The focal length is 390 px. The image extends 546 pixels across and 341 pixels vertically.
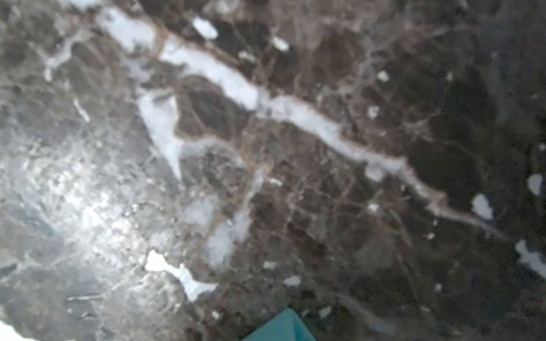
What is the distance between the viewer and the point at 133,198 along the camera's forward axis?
3.69 inches

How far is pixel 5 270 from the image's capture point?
0.096 metres

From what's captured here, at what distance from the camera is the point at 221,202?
95mm

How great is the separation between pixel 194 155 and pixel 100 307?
46mm

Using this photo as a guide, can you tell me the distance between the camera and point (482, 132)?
0.308 feet

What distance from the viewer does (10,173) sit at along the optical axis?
0.300ft

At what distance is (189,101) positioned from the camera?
90 mm

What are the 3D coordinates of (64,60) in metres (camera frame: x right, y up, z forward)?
(-0.047, 0.023, 0.088)

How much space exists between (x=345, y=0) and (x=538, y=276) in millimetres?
81

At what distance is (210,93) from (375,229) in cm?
5.0

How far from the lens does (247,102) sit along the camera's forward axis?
0.297 feet

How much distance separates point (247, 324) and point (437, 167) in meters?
0.060

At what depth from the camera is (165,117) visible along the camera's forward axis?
91mm

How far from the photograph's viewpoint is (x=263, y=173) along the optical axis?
0.094 metres

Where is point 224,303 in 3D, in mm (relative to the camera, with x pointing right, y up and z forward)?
(-13, -32, 99)

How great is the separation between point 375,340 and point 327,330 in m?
0.013

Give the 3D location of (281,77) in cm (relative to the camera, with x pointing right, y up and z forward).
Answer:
(0.2, 2.0, 9.0)

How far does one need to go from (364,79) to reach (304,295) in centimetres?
5.2
